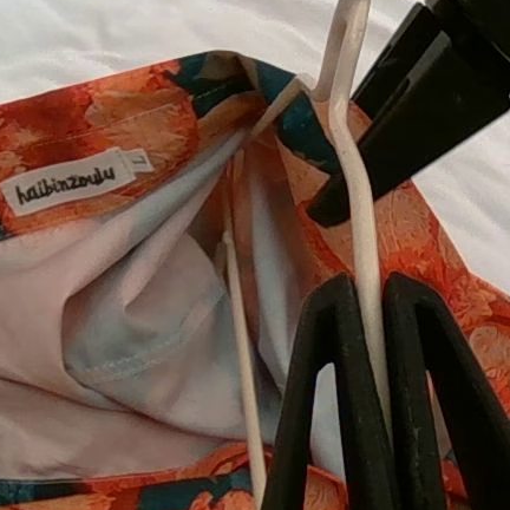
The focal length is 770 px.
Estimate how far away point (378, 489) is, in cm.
8.6
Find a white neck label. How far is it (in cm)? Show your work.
Position in the image: (65, 184)
Endpoints: (4, 199), (149, 160)
Size in pixels = √((149 − 4)² + (199 − 160)²) = 150 px
Physical size ≈ 5.6 cm
Depth = focal length × physical size ÷ size in pixels = 770 × 5.6 ÷ 150 = 28.7 cm
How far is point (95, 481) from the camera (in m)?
0.30
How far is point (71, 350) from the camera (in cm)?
28.2
